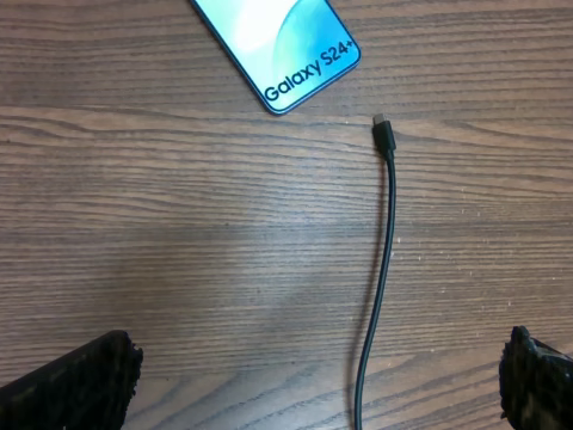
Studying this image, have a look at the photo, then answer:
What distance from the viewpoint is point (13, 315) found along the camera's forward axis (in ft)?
0.77

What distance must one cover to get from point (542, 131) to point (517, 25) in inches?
3.32

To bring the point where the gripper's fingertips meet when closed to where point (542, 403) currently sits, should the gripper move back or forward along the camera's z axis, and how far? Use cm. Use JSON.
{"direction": "back", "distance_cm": 1.9}

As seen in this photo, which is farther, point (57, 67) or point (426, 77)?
point (426, 77)

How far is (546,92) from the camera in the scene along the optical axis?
28.2 centimetres

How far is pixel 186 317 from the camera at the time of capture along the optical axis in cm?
24.5

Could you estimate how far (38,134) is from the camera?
24.1cm

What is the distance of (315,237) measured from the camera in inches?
10.08

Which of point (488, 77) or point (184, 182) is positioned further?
point (488, 77)

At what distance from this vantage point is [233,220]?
251mm

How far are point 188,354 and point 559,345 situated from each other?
269 millimetres

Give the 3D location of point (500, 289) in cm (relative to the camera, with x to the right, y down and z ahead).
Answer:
(15.7, 5.5, 27.0)

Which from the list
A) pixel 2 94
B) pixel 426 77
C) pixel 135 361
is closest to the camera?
pixel 135 361

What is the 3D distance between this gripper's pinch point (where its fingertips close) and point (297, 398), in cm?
17.7

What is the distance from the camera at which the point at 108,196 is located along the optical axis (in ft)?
0.80

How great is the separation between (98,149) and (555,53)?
1.110 feet

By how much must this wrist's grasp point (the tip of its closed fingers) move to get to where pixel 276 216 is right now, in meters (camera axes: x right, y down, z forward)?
(-0.014, -0.033, 0.159)

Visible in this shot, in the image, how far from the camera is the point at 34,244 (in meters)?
0.24

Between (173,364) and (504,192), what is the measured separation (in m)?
0.26

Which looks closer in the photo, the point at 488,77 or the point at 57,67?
the point at 57,67

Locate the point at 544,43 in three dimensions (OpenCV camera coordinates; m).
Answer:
(0.203, -0.135, 0.283)

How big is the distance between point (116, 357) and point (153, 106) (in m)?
0.19

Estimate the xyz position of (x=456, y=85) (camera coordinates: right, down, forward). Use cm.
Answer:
(12.5, -9.5, 27.3)

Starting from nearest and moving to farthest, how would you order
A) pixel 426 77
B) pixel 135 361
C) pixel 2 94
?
pixel 135 361 < pixel 2 94 < pixel 426 77

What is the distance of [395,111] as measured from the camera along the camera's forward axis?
266mm

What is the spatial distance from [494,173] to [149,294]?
0.823 ft

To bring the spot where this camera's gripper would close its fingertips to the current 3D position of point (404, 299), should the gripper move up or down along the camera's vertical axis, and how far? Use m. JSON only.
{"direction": "down", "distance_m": 0.024}
